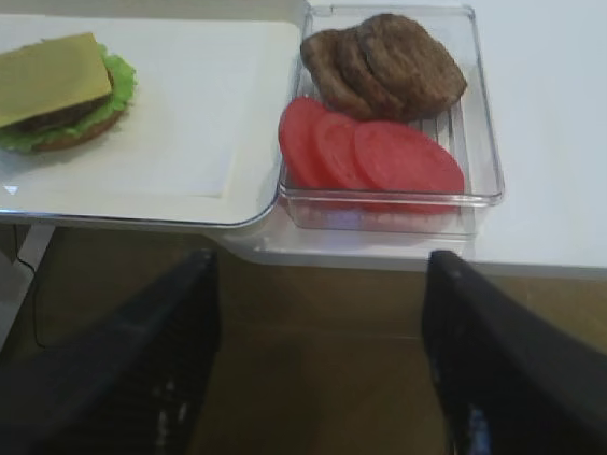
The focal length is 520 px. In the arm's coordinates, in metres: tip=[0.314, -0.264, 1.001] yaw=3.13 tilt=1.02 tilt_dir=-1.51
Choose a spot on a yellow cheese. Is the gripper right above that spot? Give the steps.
Yellow cheese: pixel (44, 77)
Where the gripper would land: (358, 442)
Error right in the picture ≈ -0.216 m
Error up in the picture ≈ 0.234 m
Picture right, in the arm's axes = (cos(yaw), sin(yaw)) = (cos(3.13), sin(3.13)) = (-1.000, 0.012)
Picture up, in the arm's axes = (-sin(yaw), cos(yaw)) = (-0.012, -1.000)
Move = error right · picture right + error up · picture up = -0.216 · (-1.000, 0.012) + 0.234 · (-0.012, -1.000) = (0.213, -0.237) m
New position = tip + move = (0.314, -0.264) + (0.213, -0.237) = (0.527, -0.501) m
Distance to move = √(0.213² + (-0.237)²) = 0.319 m
Lined up (within 0.02 m)? 0.319 ≥ 0.02, so no
